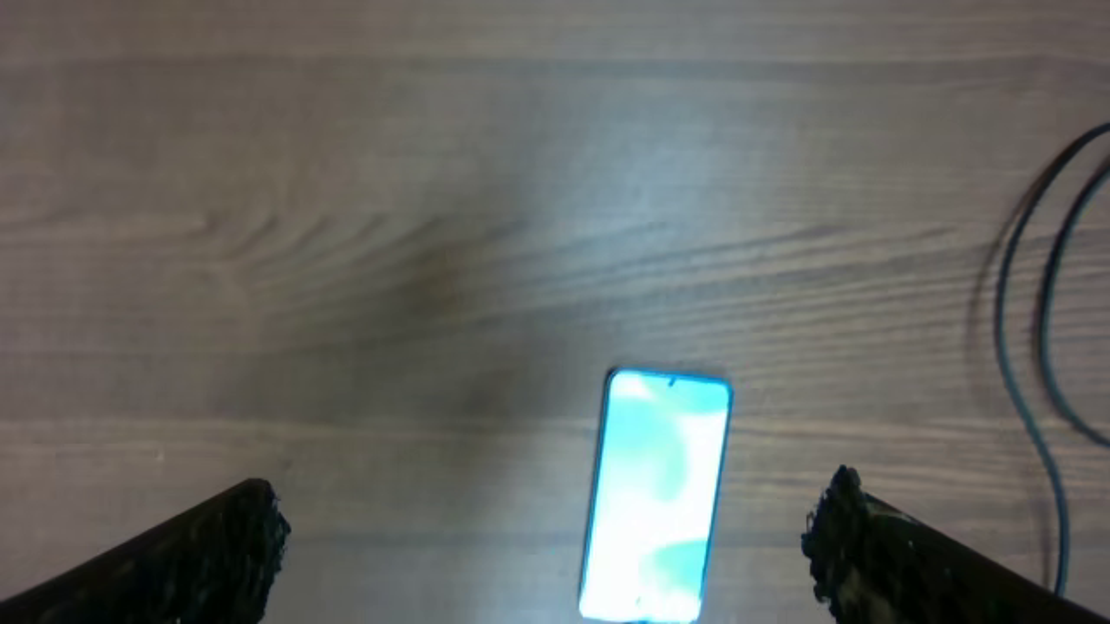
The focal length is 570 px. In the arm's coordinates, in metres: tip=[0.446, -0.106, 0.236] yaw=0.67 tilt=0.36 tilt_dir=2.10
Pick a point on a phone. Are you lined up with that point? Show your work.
Phone: pixel (665, 415)
Spot straight below the gripper: (533, 331)
Gap right in the image ≈ 0.078 m
Gap up in the image ≈ -0.049 m
Image right, in the arm's axes = (cos(yaw), sin(yaw)) = (cos(0.67), sin(0.67)) = (0.784, 0.621)
Image up, in the arm's axes = (-sin(yaw), cos(yaw)) = (-0.621, 0.784)
Move = gap right * image right + gap up * image up = 0.078 * (0.784, 0.621) + (-0.049) * (-0.621, 0.784) = (0.092, 0.010) m
New position = tip + move = (0.446, -0.106) + (0.092, 0.010) = (0.538, -0.096) m
Length of the move = sqrt(0.092^2 + 0.010^2) = 0.093 m
Lined up (within 0.02 m)? 0.093 >= 0.02, so no
